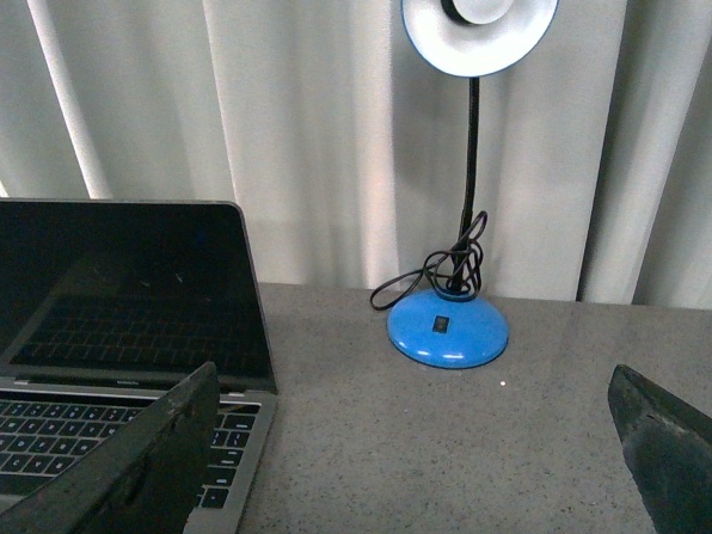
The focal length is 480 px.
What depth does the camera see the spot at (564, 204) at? It's about 54.3 centimetres away.
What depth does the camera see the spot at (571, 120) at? It's about 49.5 centimetres away.
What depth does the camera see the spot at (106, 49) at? It's about 53.8 centimetres away.
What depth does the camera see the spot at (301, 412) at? It's about 45.1 centimetres away.
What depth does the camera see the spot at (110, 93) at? It's about 56.4 centimetres away.
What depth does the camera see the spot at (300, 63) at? It's about 52.3 centimetres away.
